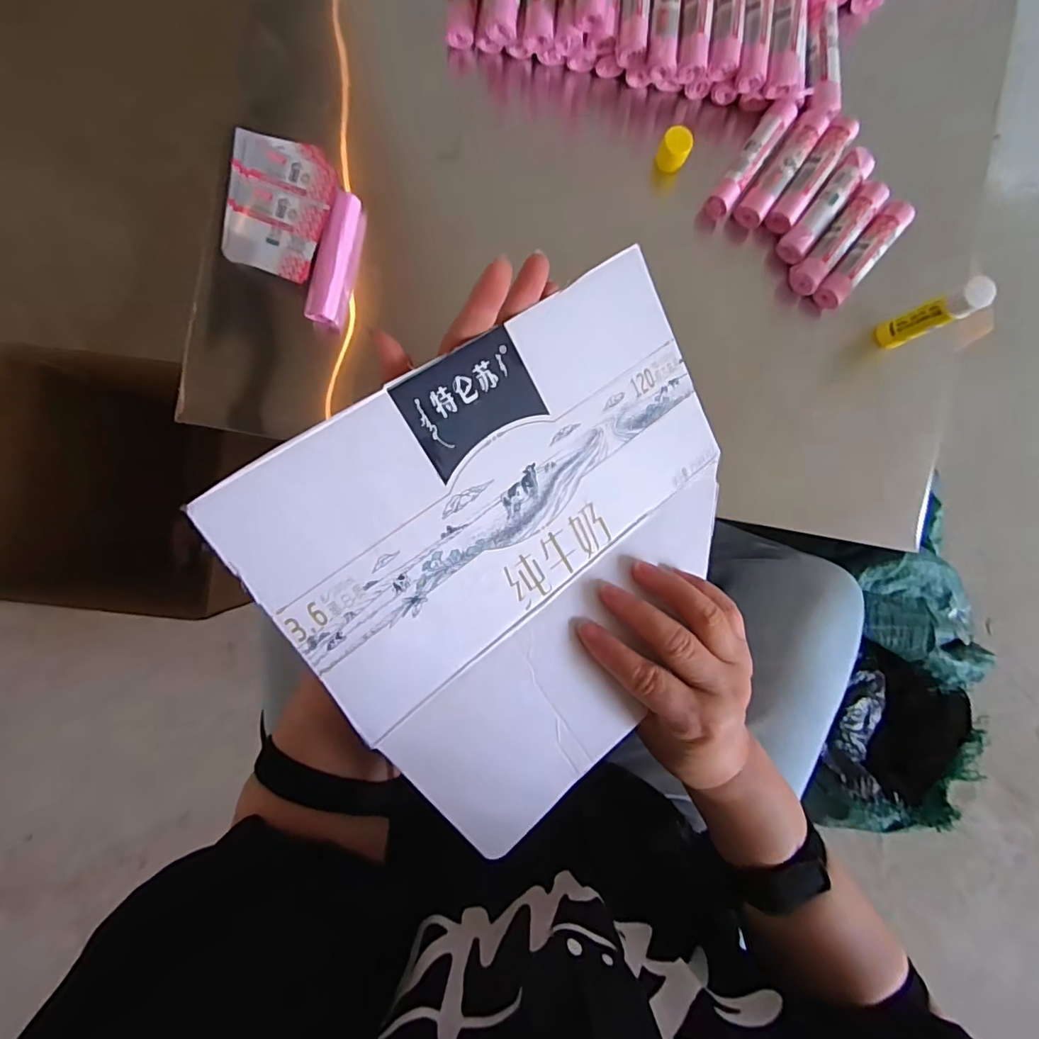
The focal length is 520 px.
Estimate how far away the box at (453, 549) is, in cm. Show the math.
Edge pixels: (198, 531), (647, 264)
True size ≈ 29.3 cm
Size in the image = √((647 − 198)² + (531 − 264)²) = 522 px
Distance = focal length × true size ÷ size in the image = 520 × 29.3 ÷ 522 = 29.2 cm
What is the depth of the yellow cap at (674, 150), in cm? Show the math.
Edge pixels: (685, 125), (662, 175)
True size ≈ 5.6 cm
Size in the image = √((685 − 662)² + (175 − 125)²) = 55 px
Distance = focal length × true size ÷ size in the image = 520 × 5.6 ÷ 55 = 52.9 cm
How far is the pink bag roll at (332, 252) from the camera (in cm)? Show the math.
Edge pixels: (353, 193), (321, 326)
True size ≈ 13.6 cm
Size in the image = √((353 − 321)² + (326 − 193)²) = 137 px
Distance = focal length × true size ÷ size in the image = 520 × 13.6 ÷ 137 = 51.6 cm
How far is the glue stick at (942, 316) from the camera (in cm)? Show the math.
Edge pixels: (876, 346), (996, 285)
True size ≈ 13.1 cm
Size in the image = √((996 − 876)² + (346 − 285)²) = 135 px
Distance = focal length × true size ÷ size in the image = 520 × 13.1 ÷ 135 = 50.5 cm
